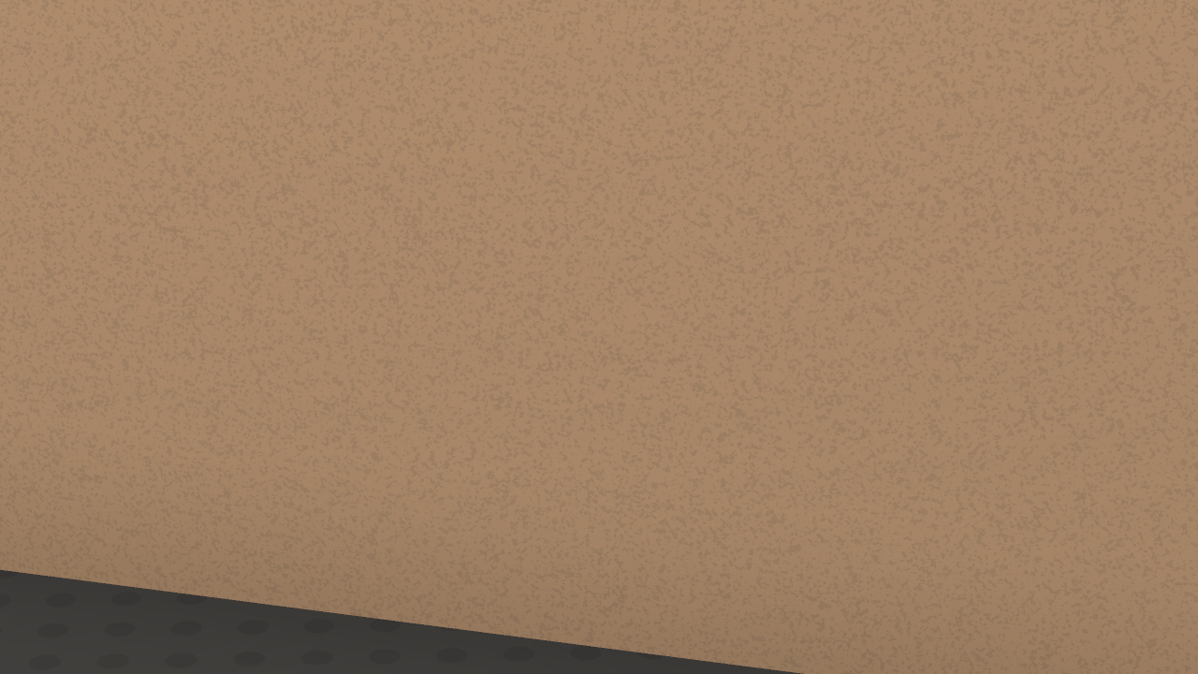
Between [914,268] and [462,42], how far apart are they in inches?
4.11

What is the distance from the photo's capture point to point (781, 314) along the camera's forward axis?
55.1cm

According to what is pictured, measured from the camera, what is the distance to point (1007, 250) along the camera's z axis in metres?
0.534

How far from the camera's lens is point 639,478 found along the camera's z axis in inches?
22.53

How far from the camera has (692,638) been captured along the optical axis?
583 millimetres

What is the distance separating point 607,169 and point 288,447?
0.102m

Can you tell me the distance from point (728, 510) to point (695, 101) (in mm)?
92

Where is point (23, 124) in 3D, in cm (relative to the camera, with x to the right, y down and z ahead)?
(-12.6, -4.6, 57.6)

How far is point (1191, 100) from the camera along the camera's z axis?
515 millimetres

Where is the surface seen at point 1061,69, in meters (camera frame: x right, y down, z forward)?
(0.091, -0.053, 0.518)

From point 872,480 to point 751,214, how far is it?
64 mm

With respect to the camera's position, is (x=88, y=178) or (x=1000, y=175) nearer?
(x=1000, y=175)

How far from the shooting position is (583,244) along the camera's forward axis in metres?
0.556

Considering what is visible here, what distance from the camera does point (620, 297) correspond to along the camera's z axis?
558 millimetres

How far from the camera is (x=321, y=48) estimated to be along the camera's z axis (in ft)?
1.816

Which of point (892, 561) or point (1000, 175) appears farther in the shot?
point (892, 561)

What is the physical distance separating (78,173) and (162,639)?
106 millimetres

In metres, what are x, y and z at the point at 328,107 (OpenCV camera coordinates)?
(-0.057, -0.049, 0.558)

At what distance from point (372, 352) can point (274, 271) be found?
0.091 feet

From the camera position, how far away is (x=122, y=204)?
578mm
